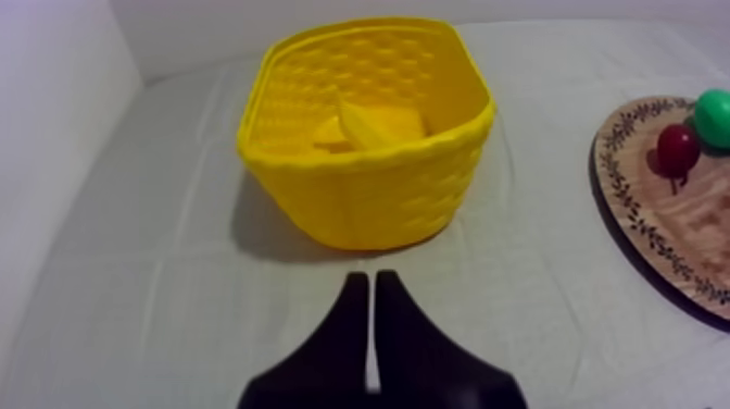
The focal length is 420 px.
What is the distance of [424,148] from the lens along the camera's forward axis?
0.875 ft

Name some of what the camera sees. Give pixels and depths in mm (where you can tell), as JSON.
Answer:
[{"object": "banana", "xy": [369, 123]}, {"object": "basket", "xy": [369, 196], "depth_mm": 293}]

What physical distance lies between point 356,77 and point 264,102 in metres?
0.135

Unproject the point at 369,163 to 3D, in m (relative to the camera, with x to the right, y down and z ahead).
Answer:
(0.003, -0.028, 0.268)

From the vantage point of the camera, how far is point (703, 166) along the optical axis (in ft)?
1.183

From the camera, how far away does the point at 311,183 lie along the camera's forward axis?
0.285 metres

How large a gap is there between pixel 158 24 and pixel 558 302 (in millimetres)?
746

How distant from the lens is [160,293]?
14.61 inches

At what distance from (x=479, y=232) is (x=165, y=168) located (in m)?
0.406

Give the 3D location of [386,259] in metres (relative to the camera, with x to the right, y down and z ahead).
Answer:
(0.018, 0.044, 0.358)

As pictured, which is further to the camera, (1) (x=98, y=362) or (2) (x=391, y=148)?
(1) (x=98, y=362)

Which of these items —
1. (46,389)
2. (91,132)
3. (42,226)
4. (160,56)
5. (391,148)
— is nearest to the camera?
(391,148)

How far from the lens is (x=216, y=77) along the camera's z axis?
67.1 centimetres

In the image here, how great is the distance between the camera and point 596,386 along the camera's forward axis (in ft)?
0.799

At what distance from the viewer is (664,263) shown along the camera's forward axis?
286mm

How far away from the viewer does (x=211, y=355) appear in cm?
31.6

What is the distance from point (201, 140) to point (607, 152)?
0.505 metres
